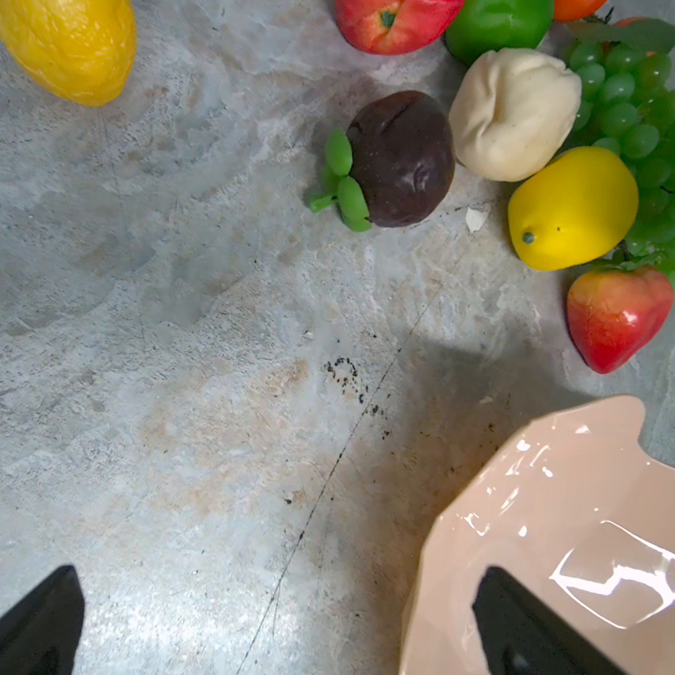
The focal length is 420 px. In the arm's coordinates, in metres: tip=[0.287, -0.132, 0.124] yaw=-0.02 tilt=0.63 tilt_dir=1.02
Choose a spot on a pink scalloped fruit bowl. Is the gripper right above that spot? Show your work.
Pink scalloped fruit bowl: pixel (594, 544)
Going straight down, the gripper lands at: (190, 474)
Offset right in the picture ≈ 0.262 m
Offset up in the picture ≈ -0.060 m
Picture right, in the arm's axes = (cos(yaw), sin(yaw)) = (cos(-0.02), sin(-0.02)) = (1.000, -0.020)
Picture up, in the arm's axes = (-sin(yaw), cos(yaw)) = (0.020, 1.000)
Move = offset right * picture right + offset up * picture up = 0.262 * (1.000, -0.020) + (-0.060) * (0.020, 1.000) = (0.261, -0.065) m
Target = tip + move = (0.287, -0.132) + (0.261, -0.065) = (0.548, -0.197) m
Distance to move = sqrt(0.261^2 + (-0.065)^2) = 0.269 m
Lined up (within 0.02 m)? 0.269 >= 0.02, so no
